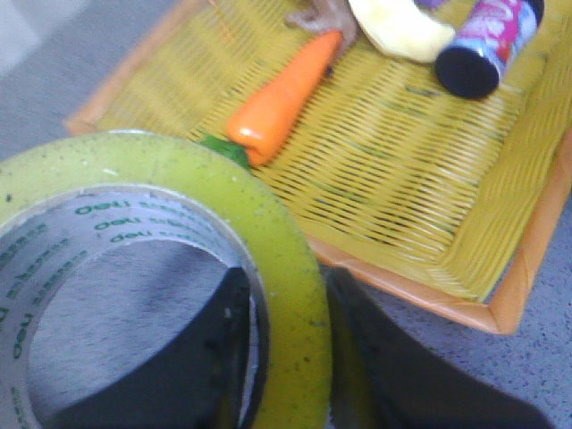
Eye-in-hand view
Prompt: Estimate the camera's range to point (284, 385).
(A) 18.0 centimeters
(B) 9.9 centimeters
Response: (B) 9.9 centimeters

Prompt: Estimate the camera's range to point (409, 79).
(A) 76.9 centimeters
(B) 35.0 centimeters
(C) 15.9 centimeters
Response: (B) 35.0 centimeters

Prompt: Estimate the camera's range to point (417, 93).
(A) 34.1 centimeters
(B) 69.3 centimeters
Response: (A) 34.1 centimeters

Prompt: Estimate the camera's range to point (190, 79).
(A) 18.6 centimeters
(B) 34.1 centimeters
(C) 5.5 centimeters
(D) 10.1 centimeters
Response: (B) 34.1 centimeters

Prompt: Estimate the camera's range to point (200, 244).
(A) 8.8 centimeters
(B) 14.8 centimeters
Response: (B) 14.8 centimeters

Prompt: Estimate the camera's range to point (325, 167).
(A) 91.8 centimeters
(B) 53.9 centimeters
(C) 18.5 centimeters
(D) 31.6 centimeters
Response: (D) 31.6 centimeters

